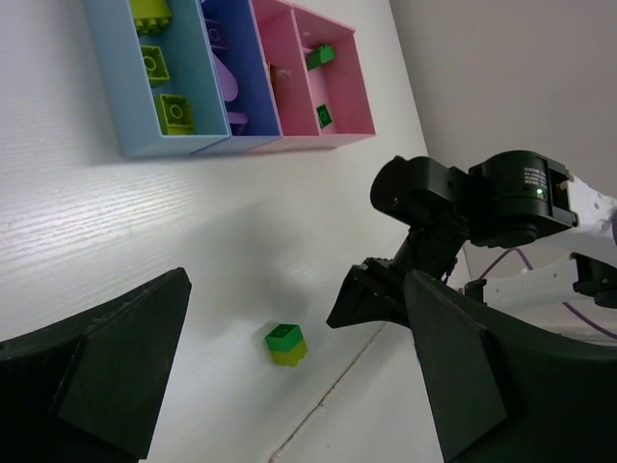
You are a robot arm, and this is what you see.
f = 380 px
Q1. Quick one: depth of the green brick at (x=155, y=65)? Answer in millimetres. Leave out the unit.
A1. 365

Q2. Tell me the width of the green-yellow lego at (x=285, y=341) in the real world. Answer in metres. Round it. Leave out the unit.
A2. 0.04

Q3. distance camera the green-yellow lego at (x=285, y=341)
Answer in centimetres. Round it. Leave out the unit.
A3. 44

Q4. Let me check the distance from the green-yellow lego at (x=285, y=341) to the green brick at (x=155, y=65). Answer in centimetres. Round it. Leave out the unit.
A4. 33

